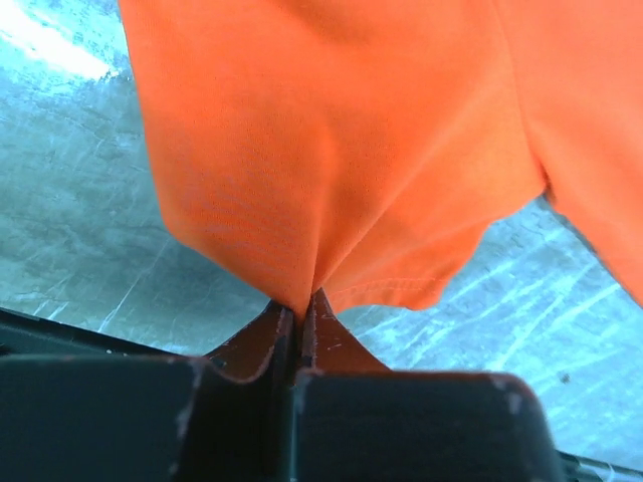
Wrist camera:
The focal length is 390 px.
Input: camera to the spot at pixel (639, 357) distance pls
Report lengths in inches. Return JSON.
Output: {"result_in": 13}
Input: i need the depth for the spot at pixel (116, 33)
Report lengths in inches. Return JSON.
Output: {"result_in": 4}
Input: Which has more distance from the camera: the spot at pixel (45, 74) or the spot at pixel (332, 290)? Return JSON.
Output: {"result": "spot at pixel (332, 290)"}
Input: Which is the far one, the spot at pixel (400, 38) or the spot at pixel (74, 17)? Return JSON.
Output: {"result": "spot at pixel (400, 38)"}
